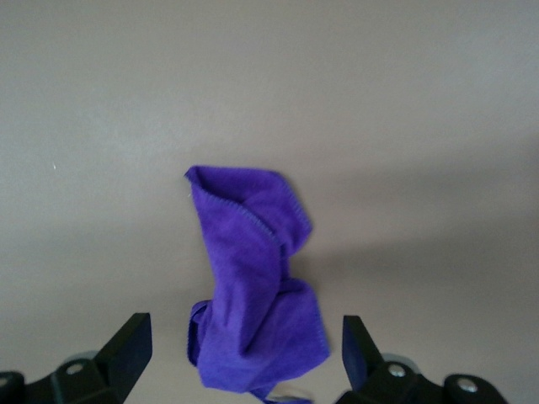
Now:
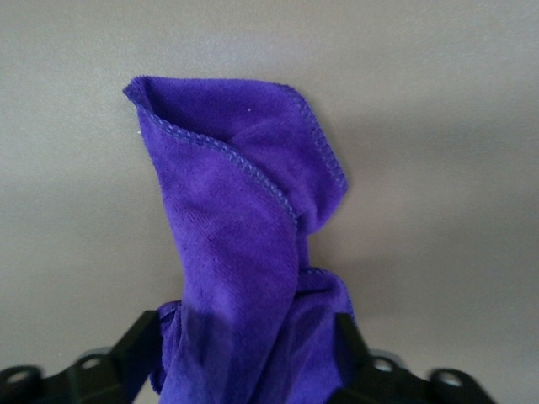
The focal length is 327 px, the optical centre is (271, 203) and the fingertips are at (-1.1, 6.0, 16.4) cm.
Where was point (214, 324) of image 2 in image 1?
[234, 303]
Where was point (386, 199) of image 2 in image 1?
[335, 235]
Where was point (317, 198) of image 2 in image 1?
[293, 235]
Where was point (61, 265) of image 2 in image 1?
[133, 276]
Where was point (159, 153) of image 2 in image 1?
[202, 209]
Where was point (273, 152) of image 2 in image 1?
[267, 209]
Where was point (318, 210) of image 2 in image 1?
[293, 242]
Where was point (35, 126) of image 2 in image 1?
[127, 192]
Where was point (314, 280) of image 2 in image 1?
[291, 285]
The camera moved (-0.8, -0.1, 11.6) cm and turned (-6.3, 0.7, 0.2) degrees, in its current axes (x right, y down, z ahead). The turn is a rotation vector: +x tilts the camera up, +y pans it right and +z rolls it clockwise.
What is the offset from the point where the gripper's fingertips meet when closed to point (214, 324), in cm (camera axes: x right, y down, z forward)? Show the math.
Match in image 1: (234, 303)
Lens distortion: small
With the camera's turn undone = (234, 303) rotated by (6.3, -0.7, -0.2) degrees = (231, 265)
Parallax in y = 265 - 324 = -59 px
Pixels from centre = 265 - 203 = 62 px
Depth = (focal length * move down - pixels from centre * move ahead) / parallax = (327 * (-0.1) - 62 * 11.6) / (-59) = (-32.7 - 719.2) / (-59) = -751.9 / (-59) = 12.7 cm
Right of the camera = (x - centre x) * depth / focal length = (214 - 271) * 12.7 / 327 = -2.2 cm
Down from the camera = (y - centre y) * depth / focal length = (324 - 203) * 12.7 / 327 = 4.7 cm
From the fingertips = (right, down, depth) - fingertips = (-2.2, 4.7, 12.7) - (-1.1, 6.0, 16.4) = (-1.1, -1.3, -3.7) cm
Between the fingers? maybe
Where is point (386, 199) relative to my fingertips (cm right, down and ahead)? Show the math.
Match in image 1: (335, 235)
Lens distortion: small
With the camera's turn undone = (335, 235) rotated by (6.3, -0.7, -0.2) degrees = (331, 199)
Parallax in x = 331 - 386 = -55 px
Pixels from centre = 331 - 271 = 60 px
Depth = (focal length * move right - pixels from centre * move ahead) / parallax = (327 * (-0.8) - 60 * 11.6) / (-55) = (-261.6 - 696) / (-55) = -957.6 / (-55) = 17.4 cm
Right of the camera = (x - centre x) * depth / focal length = (386 - 271) * 17.4 / 327 = 6.1 cm
Down from the camera = (y - centre y) * depth / focal length = (199 - 203) * 17.4 / 327 = -0.2 cm
From the fingertips = (right, down, depth) - fingertips = (6.1, -0.2, 17.4) - (-1.1, 6.0, 16.4) = (7.2, -6.2, 1.0) cm
Between the fingers? no
